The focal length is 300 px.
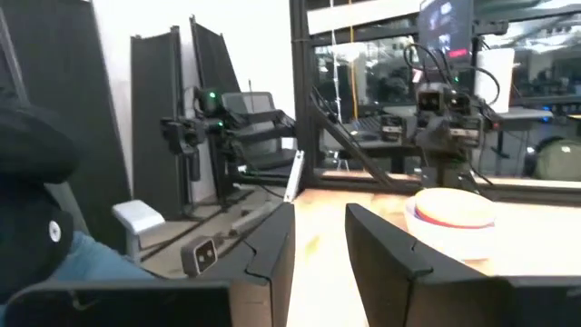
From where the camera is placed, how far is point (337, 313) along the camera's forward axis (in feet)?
1.161

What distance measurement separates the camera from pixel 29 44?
5.213 ft

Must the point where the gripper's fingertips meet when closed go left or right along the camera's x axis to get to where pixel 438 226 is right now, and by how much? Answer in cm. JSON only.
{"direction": "right", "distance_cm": 21.5}

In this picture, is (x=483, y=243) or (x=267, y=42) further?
(x=267, y=42)

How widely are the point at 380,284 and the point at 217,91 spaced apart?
3.159ft

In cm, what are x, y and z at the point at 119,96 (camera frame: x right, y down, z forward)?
(-155.9, -61.1, 260.4)

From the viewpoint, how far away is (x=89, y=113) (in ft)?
6.335

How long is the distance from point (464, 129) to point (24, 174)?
85.9 cm

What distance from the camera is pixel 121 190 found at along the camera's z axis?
2.232m

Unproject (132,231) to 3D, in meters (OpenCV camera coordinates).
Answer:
(-0.543, 0.225, 0.986)

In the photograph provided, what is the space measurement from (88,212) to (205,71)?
153.0cm

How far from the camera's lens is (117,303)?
3.4cm

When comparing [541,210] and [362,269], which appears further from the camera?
[541,210]

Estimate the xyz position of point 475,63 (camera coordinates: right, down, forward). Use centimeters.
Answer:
(79.5, -44.4, 126.6)

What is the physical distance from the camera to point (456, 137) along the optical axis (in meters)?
0.529

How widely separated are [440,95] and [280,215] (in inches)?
21.73

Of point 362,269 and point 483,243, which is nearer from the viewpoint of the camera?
point 362,269

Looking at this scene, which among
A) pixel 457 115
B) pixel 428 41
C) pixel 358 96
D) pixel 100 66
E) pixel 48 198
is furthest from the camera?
pixel 358 96

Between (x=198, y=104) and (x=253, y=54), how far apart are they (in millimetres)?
2516

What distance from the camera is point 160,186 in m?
2.840

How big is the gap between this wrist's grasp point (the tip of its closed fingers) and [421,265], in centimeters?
5.1

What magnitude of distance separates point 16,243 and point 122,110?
233.8 centimetres

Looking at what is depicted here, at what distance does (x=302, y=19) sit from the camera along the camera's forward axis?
79.6 centimetres

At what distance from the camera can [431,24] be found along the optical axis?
1582 mm

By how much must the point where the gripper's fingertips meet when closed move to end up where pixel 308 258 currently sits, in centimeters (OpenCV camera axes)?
(1.5, 14.0, 38.7)

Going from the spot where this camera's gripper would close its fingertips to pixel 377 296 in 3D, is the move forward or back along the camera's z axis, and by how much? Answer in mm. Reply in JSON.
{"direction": "back", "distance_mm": 33}

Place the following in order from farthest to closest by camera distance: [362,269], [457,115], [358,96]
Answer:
[358,96] → [457,115] → [362,269]
